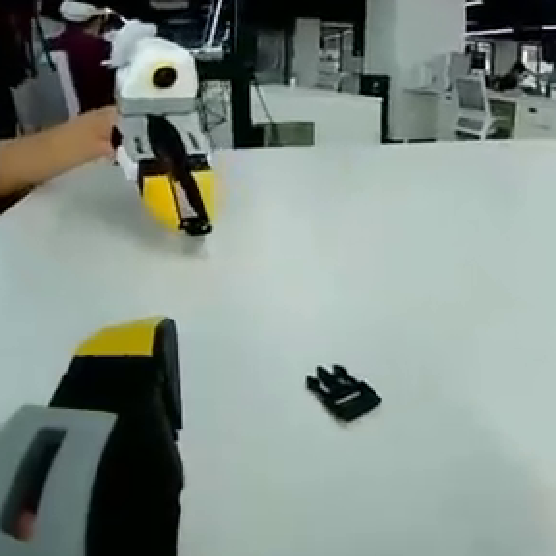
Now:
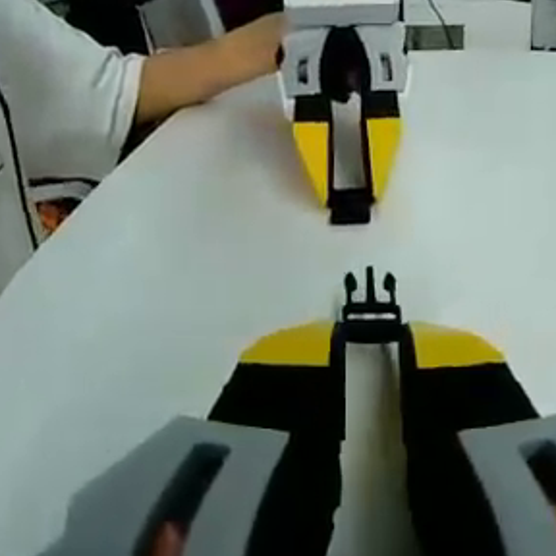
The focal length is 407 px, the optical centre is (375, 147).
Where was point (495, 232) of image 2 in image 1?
[227, 289]
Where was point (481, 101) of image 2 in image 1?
[271, 190]
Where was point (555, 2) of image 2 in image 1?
[412, 95]
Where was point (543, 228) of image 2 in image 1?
[269, 286]
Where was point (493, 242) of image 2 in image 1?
[222, 295]
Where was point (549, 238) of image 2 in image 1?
[270, 293]
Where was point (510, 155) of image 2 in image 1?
[271, 232]
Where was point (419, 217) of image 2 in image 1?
[174, 277]
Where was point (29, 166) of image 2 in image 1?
out of view
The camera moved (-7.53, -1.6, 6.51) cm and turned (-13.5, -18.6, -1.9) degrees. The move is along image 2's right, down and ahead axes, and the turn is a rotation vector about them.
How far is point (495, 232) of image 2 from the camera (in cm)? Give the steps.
Same point in image 1: (227, 289)
Lens distortion: too large to triangulate
Depth by eye ≈ 20.2 cm
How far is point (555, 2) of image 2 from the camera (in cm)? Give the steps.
Same point in image 1: (412, 95)
Lens distortion: too large to triangulate
Depth by eye ≈ 425.8 cm
